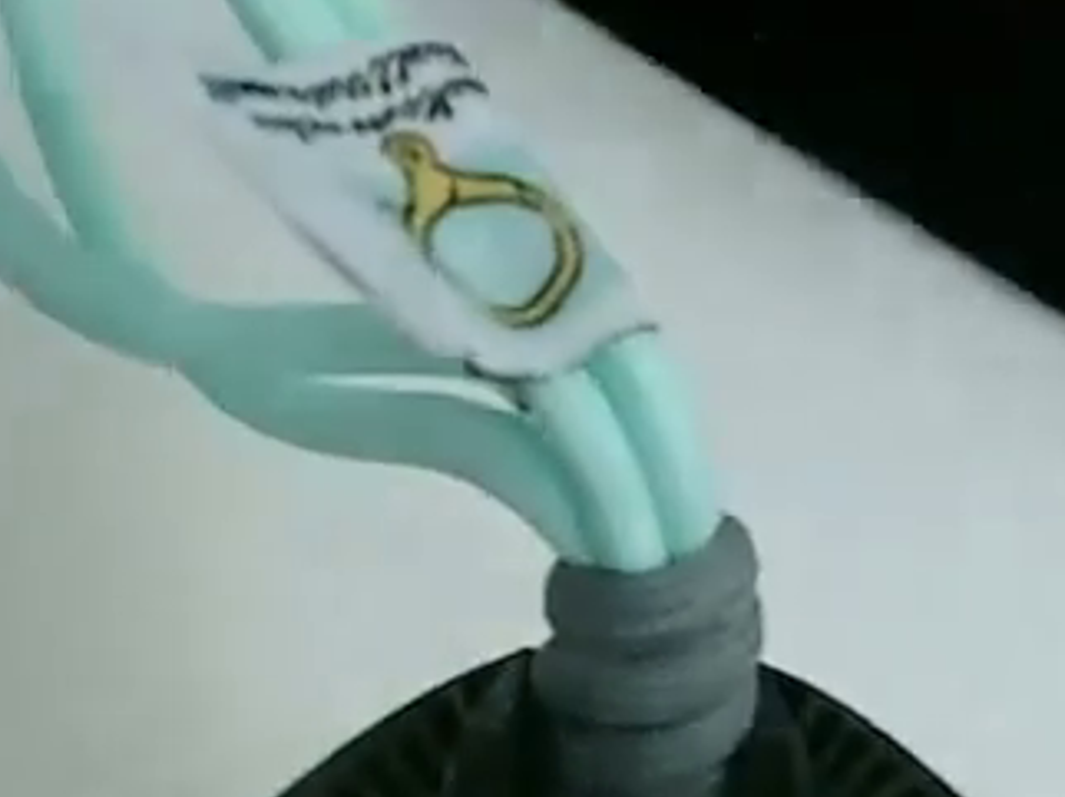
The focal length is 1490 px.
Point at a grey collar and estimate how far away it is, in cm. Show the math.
Location: (643, 616)
Endpoints: (540, 740), (734, 750)
Span in the image = sqrt((734 - 540)**2 + (750 - 740)**2) = 194 px
Actual span ~ 1.7 cm
Distance = focal length * actual span / span in the image = 1490 * 1.7 / 194 = 13.1 cm
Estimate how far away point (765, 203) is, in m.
0.43
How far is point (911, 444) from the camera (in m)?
0.42
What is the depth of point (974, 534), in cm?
41.7
